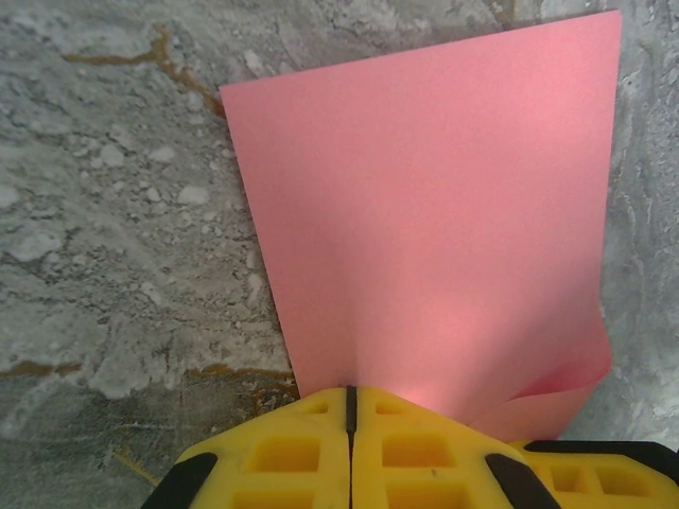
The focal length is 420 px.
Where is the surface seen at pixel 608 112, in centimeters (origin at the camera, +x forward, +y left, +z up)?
(10.3, -6.6, 3.5)

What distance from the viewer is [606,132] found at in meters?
0.104

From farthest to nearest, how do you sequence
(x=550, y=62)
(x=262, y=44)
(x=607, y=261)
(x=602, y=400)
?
(x=602, y=400) > (x=607, y=261) > (x=550, y=62) > (x=262, y=44)

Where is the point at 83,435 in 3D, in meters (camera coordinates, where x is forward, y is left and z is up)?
(0.070, 0.044, -0.031)

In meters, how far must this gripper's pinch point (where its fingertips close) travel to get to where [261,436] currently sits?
0.029

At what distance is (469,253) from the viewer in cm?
9.6

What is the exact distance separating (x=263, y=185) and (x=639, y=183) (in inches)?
4.32

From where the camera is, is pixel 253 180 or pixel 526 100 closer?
pixel 253 180

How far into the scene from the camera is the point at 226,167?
0.220 ft

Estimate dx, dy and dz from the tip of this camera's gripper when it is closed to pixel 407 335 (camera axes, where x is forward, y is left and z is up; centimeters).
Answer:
(0.2, -1.3, 1.7)

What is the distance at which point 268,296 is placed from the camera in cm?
7.7

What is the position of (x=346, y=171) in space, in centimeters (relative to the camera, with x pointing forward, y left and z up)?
(7.6, 0.0, 1.5)

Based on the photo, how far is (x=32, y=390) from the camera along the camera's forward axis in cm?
6.4

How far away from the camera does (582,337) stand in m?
0.129

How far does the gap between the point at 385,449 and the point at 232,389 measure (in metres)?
0.031

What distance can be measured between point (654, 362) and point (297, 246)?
0.511 feet

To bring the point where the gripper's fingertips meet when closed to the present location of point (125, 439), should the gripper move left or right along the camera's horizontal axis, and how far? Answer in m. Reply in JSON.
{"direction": "left", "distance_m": 0.040}

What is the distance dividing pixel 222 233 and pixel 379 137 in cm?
3.3

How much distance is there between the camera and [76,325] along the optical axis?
0.211 ft

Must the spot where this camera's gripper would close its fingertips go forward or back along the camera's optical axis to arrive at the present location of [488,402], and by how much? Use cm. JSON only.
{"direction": "forward", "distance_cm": 2.4}

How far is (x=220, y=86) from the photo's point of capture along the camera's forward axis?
0.063 meters

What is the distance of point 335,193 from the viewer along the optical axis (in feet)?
0.250

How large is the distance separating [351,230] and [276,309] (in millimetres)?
21

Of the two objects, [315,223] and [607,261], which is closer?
[315,223]

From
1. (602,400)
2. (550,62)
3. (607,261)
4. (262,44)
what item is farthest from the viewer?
(602,400)

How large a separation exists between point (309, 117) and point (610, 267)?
10.6cm

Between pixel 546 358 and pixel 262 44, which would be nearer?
pixel 262 44
